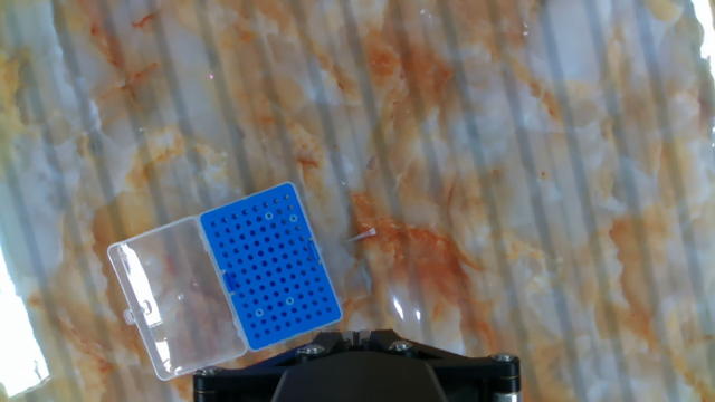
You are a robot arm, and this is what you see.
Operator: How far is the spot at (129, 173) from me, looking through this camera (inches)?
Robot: The depth is 17.7 in.
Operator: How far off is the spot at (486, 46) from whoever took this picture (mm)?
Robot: 435 mm.
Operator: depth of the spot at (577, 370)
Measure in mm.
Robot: 455 mm from the camera.
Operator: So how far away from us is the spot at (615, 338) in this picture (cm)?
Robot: Somewhere near 45.2 cm.
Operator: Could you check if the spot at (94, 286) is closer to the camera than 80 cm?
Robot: yes
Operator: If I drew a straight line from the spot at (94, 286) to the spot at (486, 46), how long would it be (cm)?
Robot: Just about 40.8 cm.
